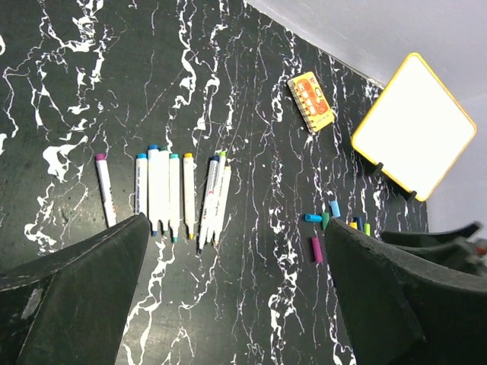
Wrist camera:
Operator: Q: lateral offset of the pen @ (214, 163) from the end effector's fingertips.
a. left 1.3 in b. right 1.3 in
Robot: a. left 1.3 in
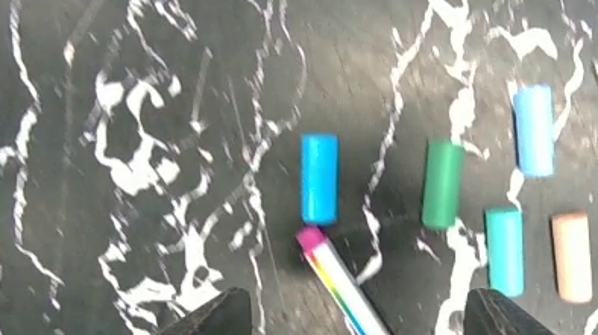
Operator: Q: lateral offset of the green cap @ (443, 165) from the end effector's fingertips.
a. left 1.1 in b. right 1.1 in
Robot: b. right 1.1 in
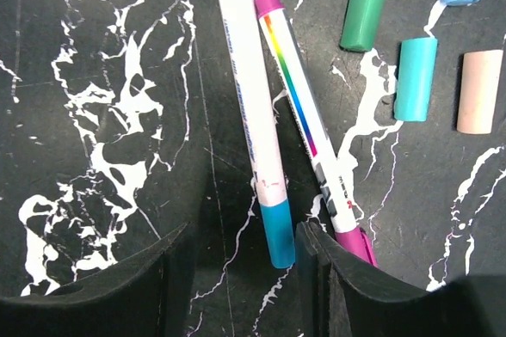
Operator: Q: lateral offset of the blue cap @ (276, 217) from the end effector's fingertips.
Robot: right 0.5 in
